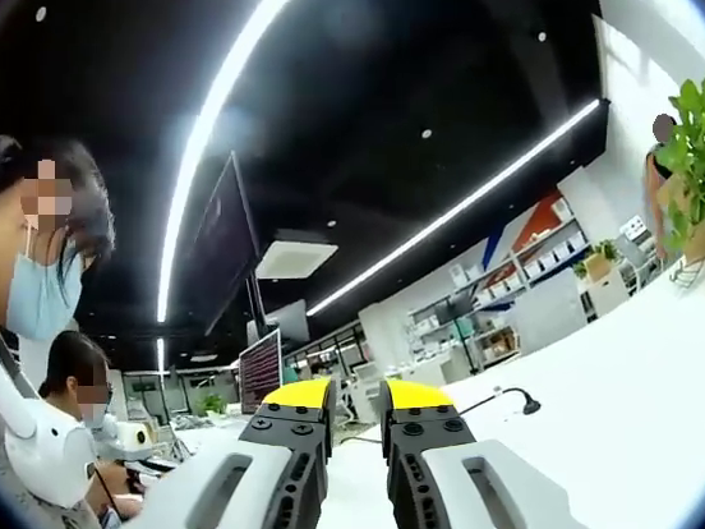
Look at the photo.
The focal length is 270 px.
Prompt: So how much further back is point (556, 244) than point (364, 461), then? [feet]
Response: The camera's distance to point (556, 244) is greater than its distance to point (364, 461) by 11.1 ft.

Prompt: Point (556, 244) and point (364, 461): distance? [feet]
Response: Measured in 3D, the distance from point (556, 244) to point (364, 461) is 16.6 ft.

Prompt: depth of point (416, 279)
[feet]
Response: The depth of point (416, 279) is 18.2 ft.

